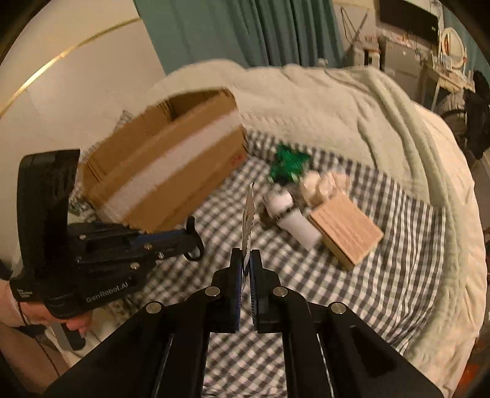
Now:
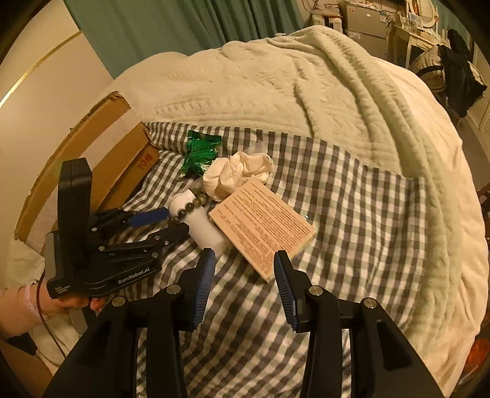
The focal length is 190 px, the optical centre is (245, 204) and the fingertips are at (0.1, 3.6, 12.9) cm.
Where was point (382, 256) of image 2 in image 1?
[416, 259]
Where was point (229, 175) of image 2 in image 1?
[325, 187]
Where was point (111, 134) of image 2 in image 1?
[220, 126]
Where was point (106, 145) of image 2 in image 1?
[214, 135]
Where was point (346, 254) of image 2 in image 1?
[396, 255]
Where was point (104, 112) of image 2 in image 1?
[217, 103]
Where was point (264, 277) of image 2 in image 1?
[355, 262]
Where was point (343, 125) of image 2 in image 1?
[395, 163]
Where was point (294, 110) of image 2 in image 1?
[360, 143]
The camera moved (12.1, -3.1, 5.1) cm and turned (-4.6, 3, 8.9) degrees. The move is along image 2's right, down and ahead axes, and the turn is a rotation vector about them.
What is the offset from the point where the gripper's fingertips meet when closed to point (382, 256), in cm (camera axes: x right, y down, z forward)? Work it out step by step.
Same point in image 1: (416, 259)
Lens distortion: too large to triangulate
Estimated depth ~ 17.8 cm
Right of the camera ~ 16.6 cm
Down from the camera ~ 6.2 cm
From the fingertips = (right, down, depth) - fingertips = (16.6, 6.2, 17.8) - (0.1, 3.6, 12.9) = (16.5, 2.6, 4.9) cm
If I closed now, would that point be between the fingertips? no
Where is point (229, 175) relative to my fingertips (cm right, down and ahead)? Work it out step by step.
Same point in image 1: (325, 187)
Lens distortion: too large to triangulate
Estimated depth ~ 22.3 cm
Right of the camera = (x - centre x) * depth / focal length = (229 - 245) * 22.3 / 190 = -1.9 cm
Down from the camera = (y - centre y) * depth / focal length = (175 - 204) * 22.3 / 190 = -3.4 cm
From the fingertips = (right, down, depth) - fingertips = (-1.9, -3.4, 22.3) - (0.1, 3.6, 12.9) = (-2.0, -7.0, 9.4) cm
If I closed now, would that point be between the fingertips? no
